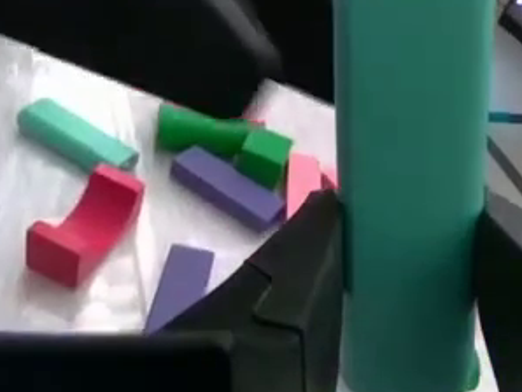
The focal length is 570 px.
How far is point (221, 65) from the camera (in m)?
0.085
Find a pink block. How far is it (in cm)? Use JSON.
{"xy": [303, 172], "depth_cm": 40.0}
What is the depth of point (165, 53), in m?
0.087
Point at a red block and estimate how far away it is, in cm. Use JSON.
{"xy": [67, 247], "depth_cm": 27.8}
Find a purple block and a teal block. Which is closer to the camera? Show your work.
Purple block: pixel (204, 172), depth ≈ 37.0 cm
Teal block: pixel (414, 27), depth ≈ 8.7 cm
Depths: 8.7 < 37.0
Closer: teal block
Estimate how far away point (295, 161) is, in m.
0.405
